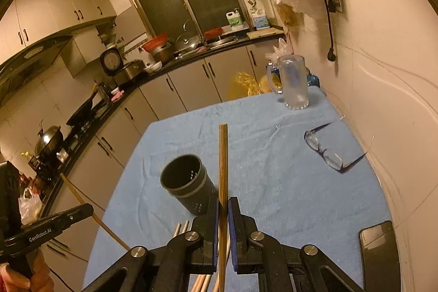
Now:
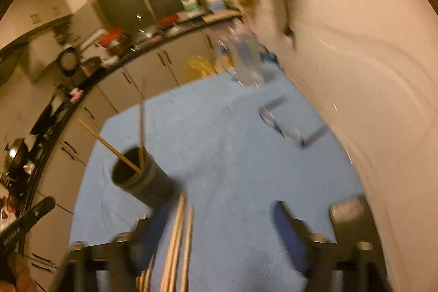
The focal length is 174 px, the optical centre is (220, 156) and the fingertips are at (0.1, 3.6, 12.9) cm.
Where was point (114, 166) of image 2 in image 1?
[165, 169]
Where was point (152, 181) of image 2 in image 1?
[201, 189]
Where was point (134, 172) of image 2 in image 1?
[187, 179]
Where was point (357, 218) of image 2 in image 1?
[382, 244]
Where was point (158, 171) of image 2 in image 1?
[207, 181]
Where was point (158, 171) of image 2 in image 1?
[207, 180]
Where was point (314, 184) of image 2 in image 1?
[348, 208]
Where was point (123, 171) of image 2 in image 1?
[173, 176]
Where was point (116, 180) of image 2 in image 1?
[165, 184]
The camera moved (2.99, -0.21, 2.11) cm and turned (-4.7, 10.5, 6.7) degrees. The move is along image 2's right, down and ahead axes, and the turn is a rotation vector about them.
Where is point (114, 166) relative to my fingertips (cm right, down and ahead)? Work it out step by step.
Same point in image 1: (165, 169)
Lens distortion: too large to triangulate
Estimated depth: about 26.3 cm
Right of the camera: about -18.5 cm
Down from the camera: about 1.7 cm
Offset = (right, down, depth) - fingertips = (-18.5, 1.7, 26.3) - (0.1, 3.6, 12.9) = (-18.6, -1.9, 13.4) cm
If I closed now, would that point be between the fingertips? no
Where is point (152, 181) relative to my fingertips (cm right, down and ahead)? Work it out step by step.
Same point in image 1: (201, 189)
Lens distortion: too large to triangulate
Estimated depth: about 26.2 cm
Right of the camera: about -10.8 cm
Down from the camera: about 3.9 cm
Offset = (right, down, depth) - fingertips = (-10.8, 3.9, 26.2) - (0.1, 3.6, 12.9) = (-10.9, 0.3, 13.3) cm
If I closed now, would that point be between the fingertips? no
